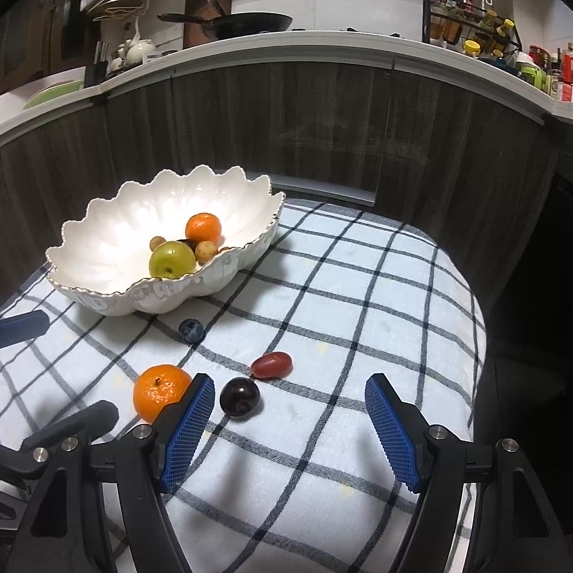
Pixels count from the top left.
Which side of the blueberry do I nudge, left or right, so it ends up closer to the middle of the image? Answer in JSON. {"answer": "left"}
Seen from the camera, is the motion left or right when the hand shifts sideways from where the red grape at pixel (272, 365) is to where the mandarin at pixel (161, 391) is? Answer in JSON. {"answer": "left"}
